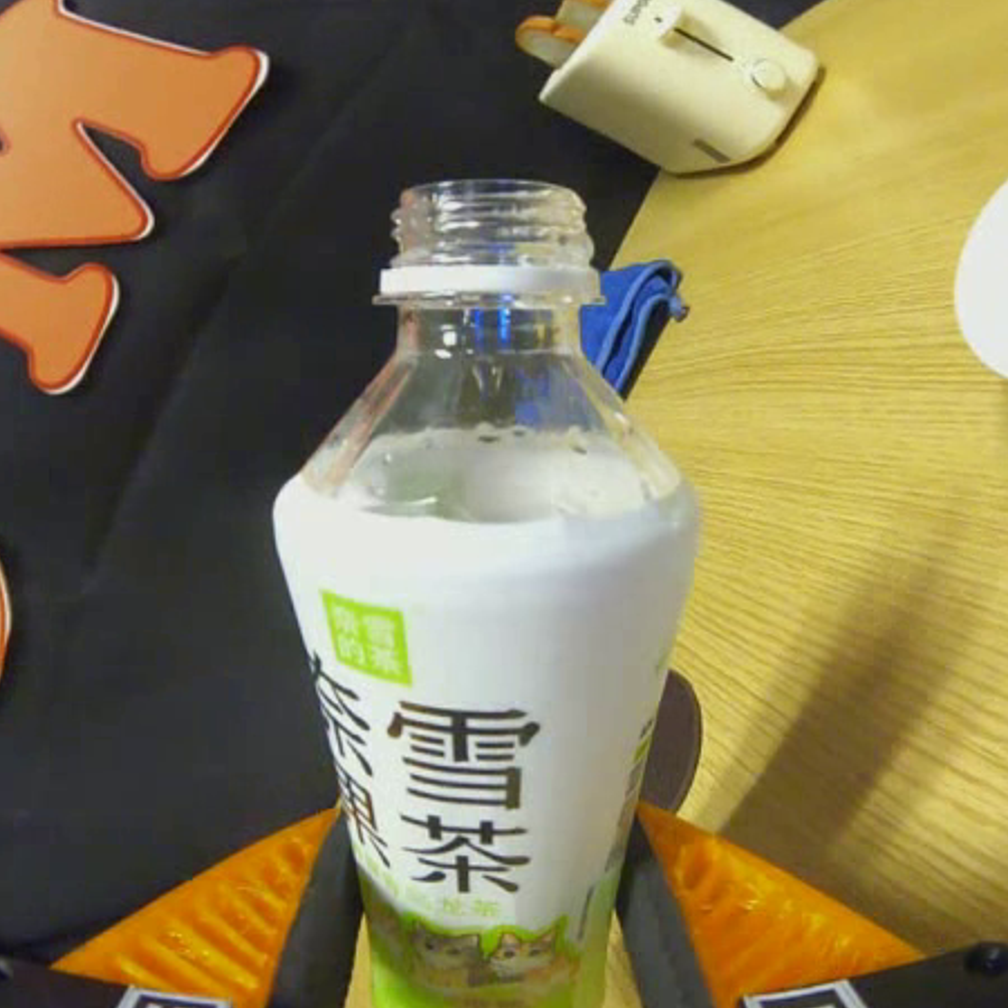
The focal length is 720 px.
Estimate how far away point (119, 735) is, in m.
0.583
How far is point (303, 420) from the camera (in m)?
0.570
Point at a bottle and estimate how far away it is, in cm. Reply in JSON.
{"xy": [484, 518], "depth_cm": 7.8}
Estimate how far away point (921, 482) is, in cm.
19.8
